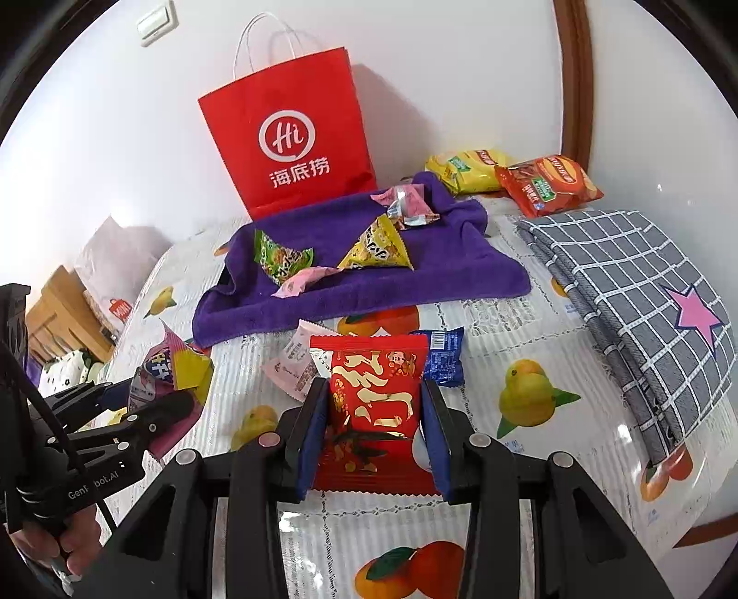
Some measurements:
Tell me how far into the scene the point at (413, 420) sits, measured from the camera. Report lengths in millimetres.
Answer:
That's 102 millimetres.
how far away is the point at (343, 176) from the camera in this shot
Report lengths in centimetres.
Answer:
I'd estimate 40.8 centimetres.
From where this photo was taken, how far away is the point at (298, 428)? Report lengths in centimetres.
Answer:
Close to 8.1 centimetres.
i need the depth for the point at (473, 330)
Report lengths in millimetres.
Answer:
The camera is 262 millimetres from the point at (473, 330).
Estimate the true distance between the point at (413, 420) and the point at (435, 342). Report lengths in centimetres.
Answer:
They're about 15.3 centimetres apart.
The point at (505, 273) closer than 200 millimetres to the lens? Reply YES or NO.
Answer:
NO
